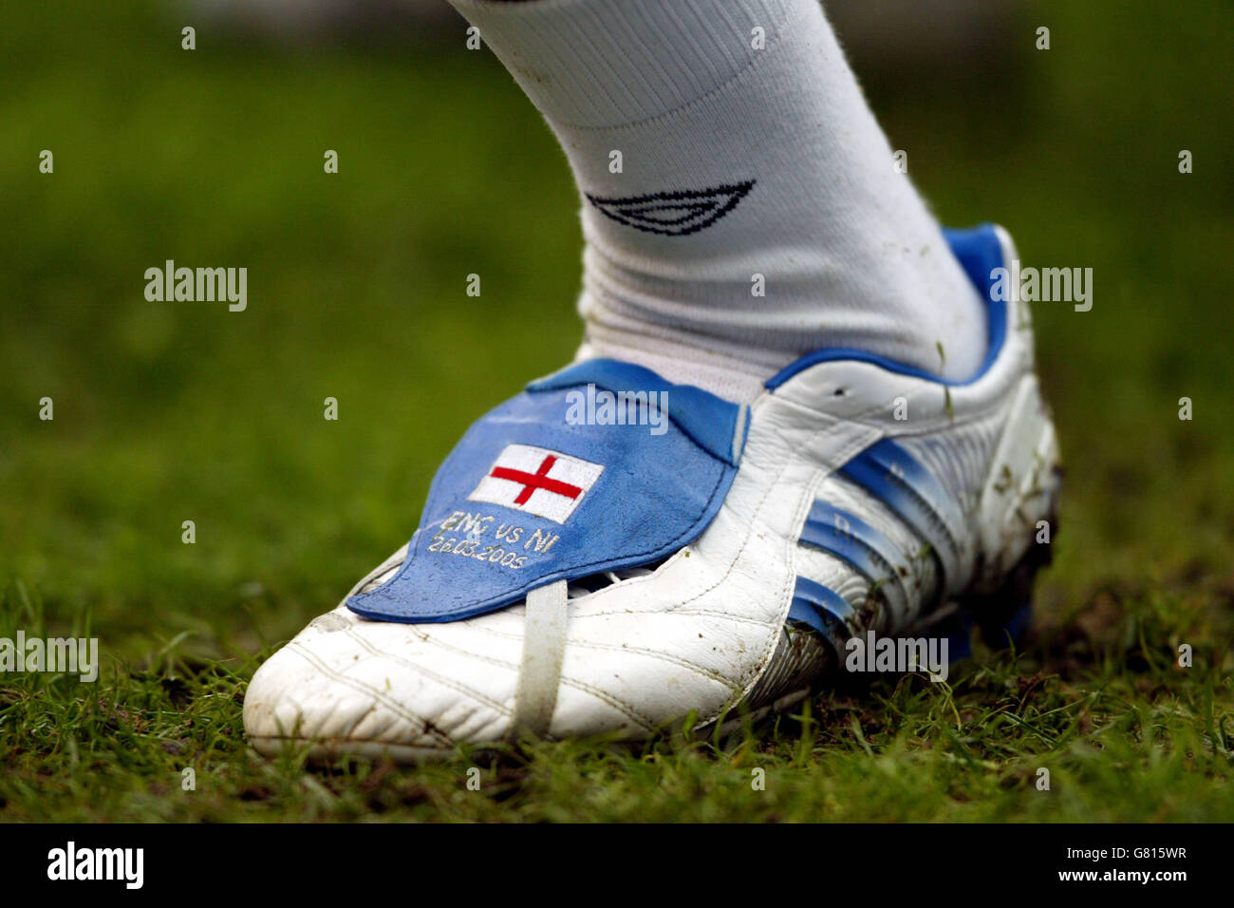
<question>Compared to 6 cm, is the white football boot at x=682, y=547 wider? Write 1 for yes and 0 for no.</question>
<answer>1</answer>
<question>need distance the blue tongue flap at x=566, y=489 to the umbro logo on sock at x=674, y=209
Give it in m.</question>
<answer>I get 0.096 m.</answer>
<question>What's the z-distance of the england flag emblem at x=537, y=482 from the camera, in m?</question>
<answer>Estimated at 0.647 m.</answer>
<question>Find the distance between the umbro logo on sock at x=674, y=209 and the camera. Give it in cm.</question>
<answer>The umbro logo on sock at x=674, y=209 sits about 65.9 cm away.</answer>
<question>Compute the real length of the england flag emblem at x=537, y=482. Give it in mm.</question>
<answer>Approximately 35 mm.</answer>
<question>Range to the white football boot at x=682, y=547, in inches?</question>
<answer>Somewhere near 24.9 in.</answer>
